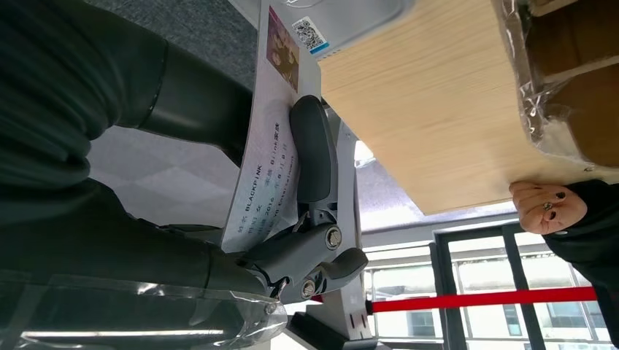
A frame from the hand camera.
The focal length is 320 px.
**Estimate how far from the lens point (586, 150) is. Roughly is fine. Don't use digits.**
One hundred eight millimetres.

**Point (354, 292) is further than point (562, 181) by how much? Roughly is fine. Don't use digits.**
Eight hundred eighty-nine millimetres.

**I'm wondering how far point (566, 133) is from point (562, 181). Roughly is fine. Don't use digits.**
Four hundred forty-four millimetres.

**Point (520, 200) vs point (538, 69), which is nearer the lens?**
Point (538, 69).

